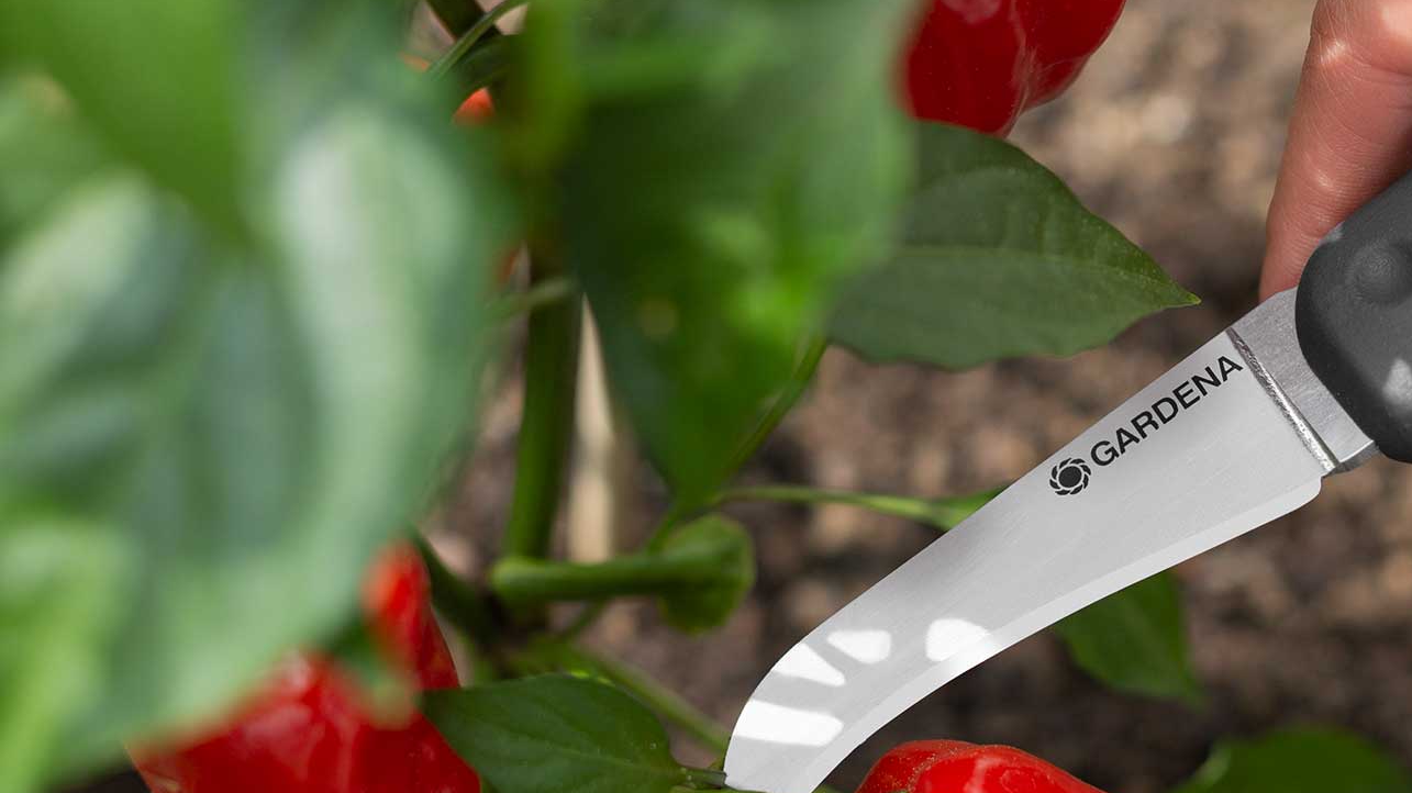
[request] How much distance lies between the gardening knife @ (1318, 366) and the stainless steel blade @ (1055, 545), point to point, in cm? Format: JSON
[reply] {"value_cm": 4}
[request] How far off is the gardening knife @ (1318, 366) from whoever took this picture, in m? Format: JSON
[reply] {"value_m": 0.34}
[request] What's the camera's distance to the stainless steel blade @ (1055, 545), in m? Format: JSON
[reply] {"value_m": 0.34}
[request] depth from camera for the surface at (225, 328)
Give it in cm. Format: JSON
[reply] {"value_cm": 22}
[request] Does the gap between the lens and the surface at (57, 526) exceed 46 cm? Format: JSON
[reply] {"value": false}
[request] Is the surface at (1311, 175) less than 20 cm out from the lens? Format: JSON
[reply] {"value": false}
